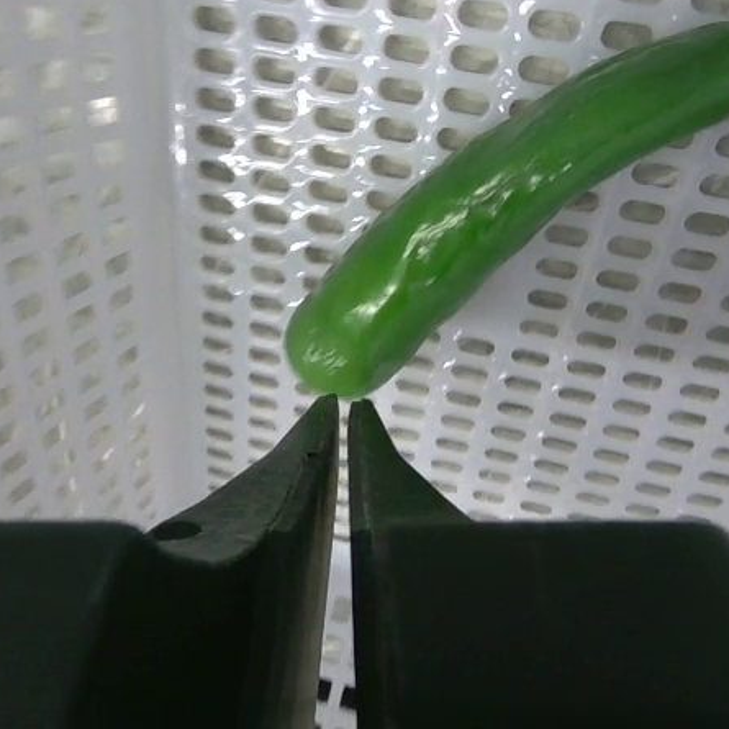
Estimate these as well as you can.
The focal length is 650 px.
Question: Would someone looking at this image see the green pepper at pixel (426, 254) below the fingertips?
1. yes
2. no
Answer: 2

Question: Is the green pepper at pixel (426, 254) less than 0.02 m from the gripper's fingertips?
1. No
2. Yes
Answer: 1

